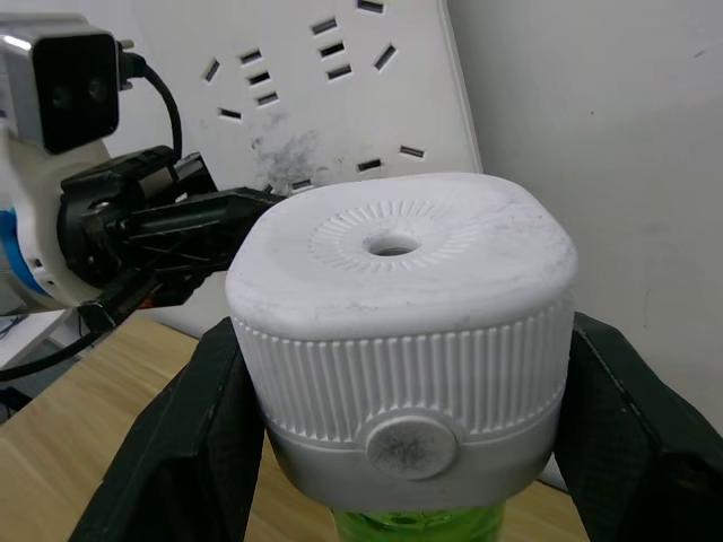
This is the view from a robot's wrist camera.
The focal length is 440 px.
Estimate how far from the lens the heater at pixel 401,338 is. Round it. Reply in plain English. In this image, the depth of the heater at pixel 401,338 is roughly 2 inches.
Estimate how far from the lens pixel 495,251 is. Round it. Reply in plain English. In this image, the depth of pixel 495,251 is roughly 3 inches.
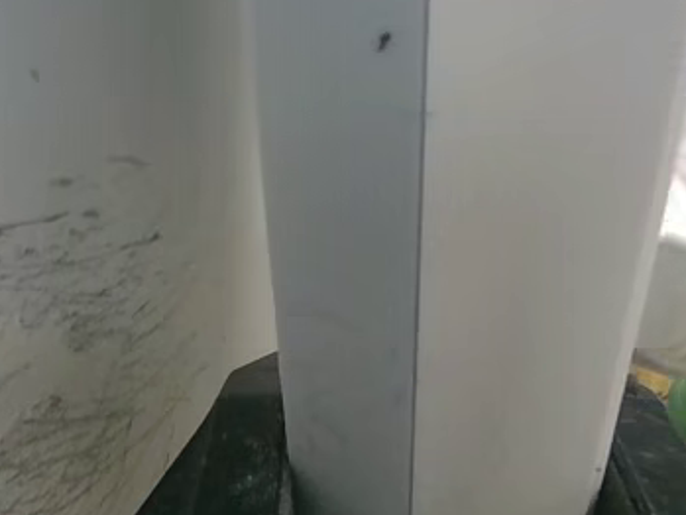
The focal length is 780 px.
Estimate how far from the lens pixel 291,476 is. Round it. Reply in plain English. In this image, the depth of pixel 291,476 is roughly 3 inches.
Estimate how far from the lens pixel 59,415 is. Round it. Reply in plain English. In this image, the depth of pixel 59,415 is roughly 4 inches.
